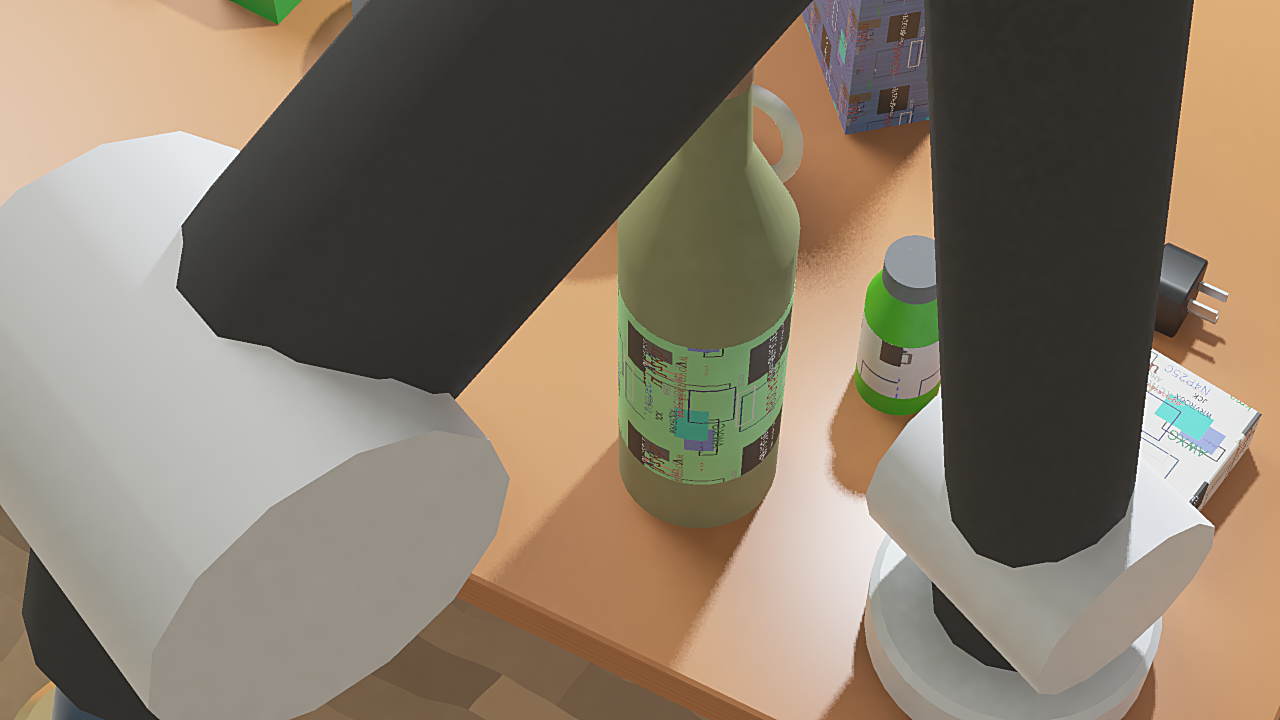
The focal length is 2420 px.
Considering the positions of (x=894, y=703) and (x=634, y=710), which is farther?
(x=634, y=710)

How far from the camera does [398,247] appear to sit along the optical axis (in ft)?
1.74

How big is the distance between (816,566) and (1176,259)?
23.7cm

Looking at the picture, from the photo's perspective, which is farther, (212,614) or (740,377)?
(740,377)

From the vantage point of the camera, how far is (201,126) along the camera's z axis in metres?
1.27

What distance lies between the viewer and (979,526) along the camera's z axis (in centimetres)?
96.1

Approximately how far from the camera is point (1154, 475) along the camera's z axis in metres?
1.00

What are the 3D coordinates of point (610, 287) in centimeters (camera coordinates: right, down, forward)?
(-1.5, -3.6, 121.6)

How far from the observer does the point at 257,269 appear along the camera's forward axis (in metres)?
0.54

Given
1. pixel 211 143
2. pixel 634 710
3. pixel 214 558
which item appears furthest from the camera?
pixel 634 710

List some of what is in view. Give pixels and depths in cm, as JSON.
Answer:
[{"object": "bottle", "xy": [901, 331], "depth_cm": 111.7}]

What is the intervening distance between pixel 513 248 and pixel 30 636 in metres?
0.17

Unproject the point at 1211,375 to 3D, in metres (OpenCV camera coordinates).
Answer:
(0.281, 0.008, 1.188)

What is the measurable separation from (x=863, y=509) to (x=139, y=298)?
2.110 ft

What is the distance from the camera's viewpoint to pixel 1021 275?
76.7 centimetres

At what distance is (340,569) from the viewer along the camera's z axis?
21.83 inches

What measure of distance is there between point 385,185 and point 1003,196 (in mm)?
262

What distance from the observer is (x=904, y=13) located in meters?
1.20
